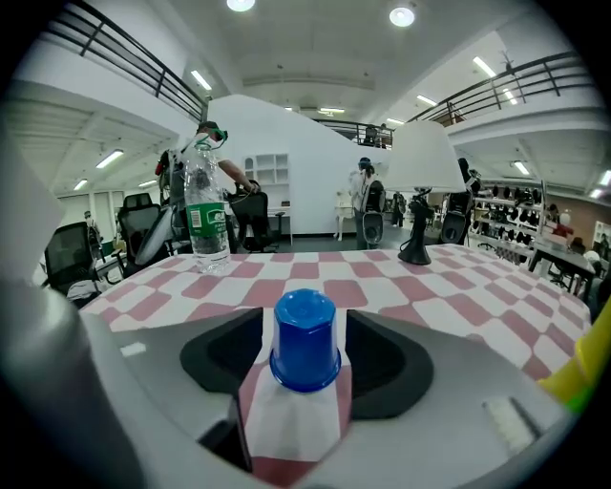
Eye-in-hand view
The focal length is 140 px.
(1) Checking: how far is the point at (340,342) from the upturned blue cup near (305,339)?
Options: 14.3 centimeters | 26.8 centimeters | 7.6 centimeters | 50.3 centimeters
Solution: 7.6 centimeters
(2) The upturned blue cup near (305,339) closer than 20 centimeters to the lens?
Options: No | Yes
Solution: Yes
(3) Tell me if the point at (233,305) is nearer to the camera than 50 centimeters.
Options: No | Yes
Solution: Yes
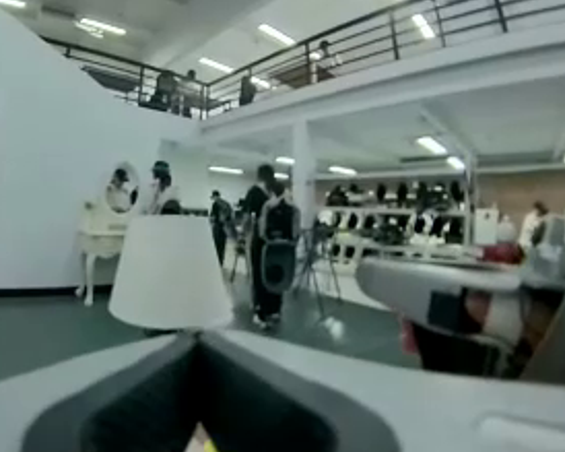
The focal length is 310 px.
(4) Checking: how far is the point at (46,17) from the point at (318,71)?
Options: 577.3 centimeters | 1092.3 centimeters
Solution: 577.3 centimeters
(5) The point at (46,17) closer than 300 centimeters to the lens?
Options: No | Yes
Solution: No
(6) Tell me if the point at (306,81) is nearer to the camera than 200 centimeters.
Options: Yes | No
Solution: No
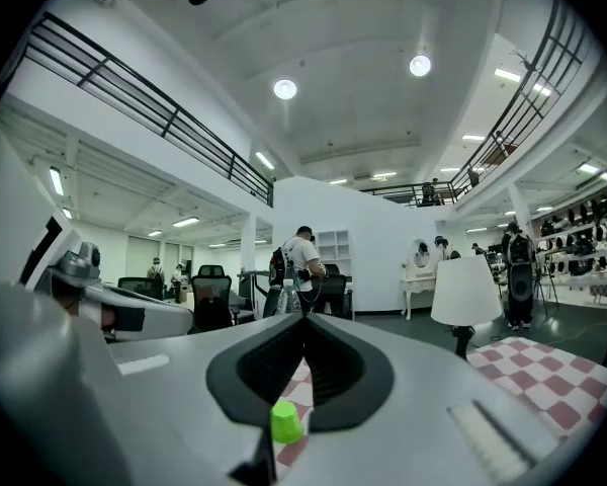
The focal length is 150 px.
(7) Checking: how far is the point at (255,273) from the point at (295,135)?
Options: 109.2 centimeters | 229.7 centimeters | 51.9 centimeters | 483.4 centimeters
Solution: 483.4 centimeters
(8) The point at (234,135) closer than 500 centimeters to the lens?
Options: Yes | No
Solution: Yes
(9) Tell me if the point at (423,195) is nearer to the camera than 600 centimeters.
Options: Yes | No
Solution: Yes
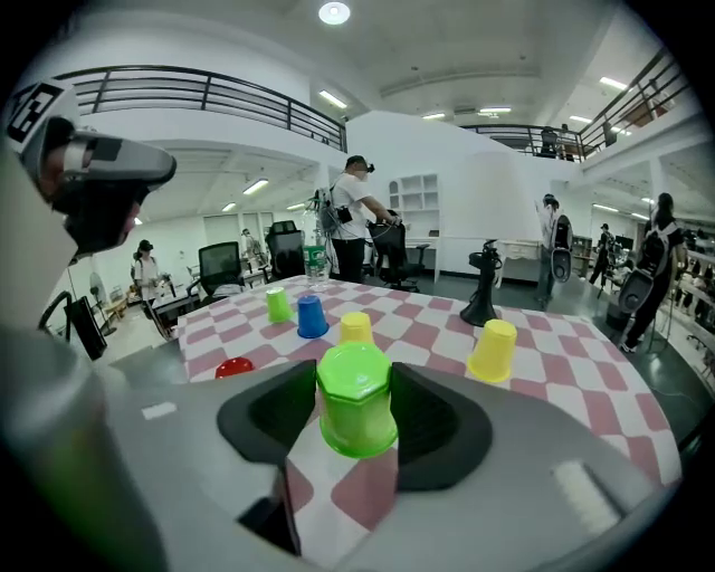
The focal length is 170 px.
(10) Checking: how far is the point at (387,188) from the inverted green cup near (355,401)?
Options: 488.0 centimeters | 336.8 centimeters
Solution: 336.8 centimeters
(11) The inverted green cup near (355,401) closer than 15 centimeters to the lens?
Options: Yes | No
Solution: Yes
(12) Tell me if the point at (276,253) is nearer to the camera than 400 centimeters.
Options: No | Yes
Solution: Yes
